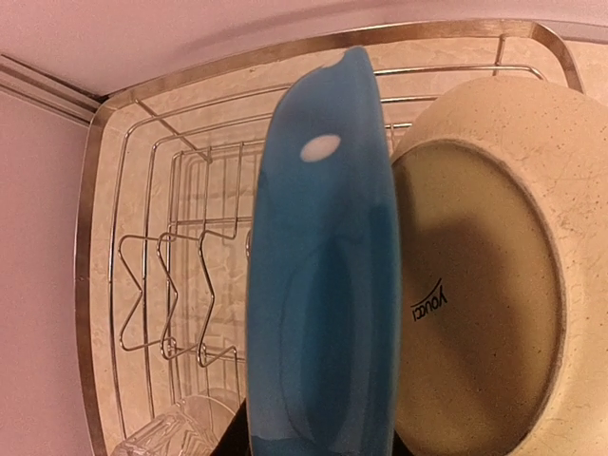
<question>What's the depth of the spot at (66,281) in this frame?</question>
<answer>Estimated at 35.6 cm.</answer>
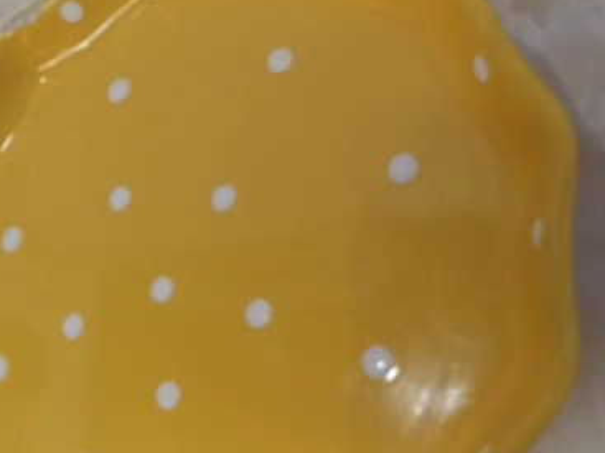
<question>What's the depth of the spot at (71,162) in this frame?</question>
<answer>Estimated at 23.6 cm.</answer>
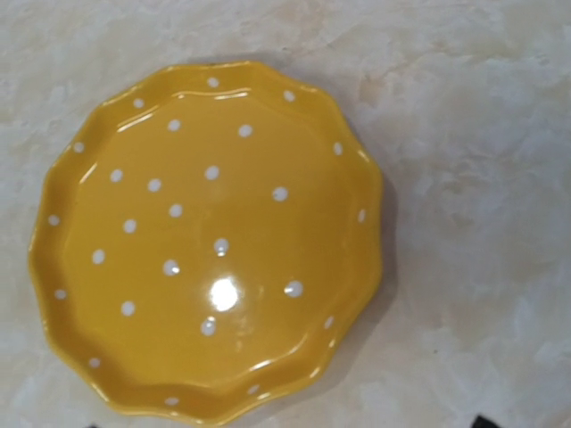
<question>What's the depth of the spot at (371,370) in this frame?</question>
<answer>Estimated at 21.1 cm.</answer>
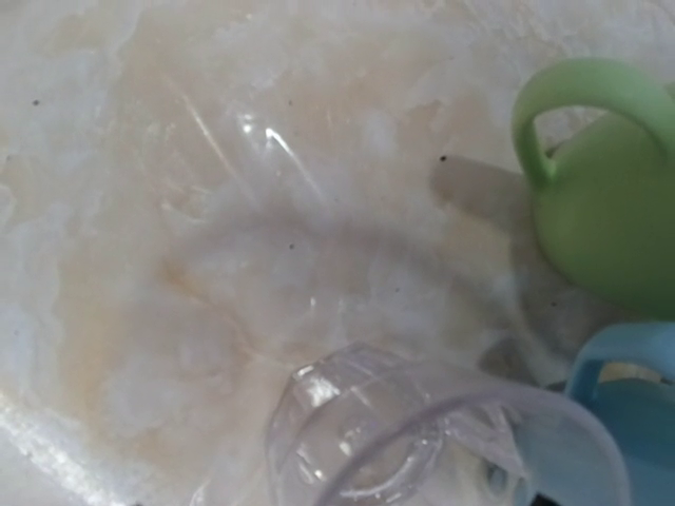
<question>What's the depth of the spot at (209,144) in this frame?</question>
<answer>Estimated at 17.4 cm.</answer>
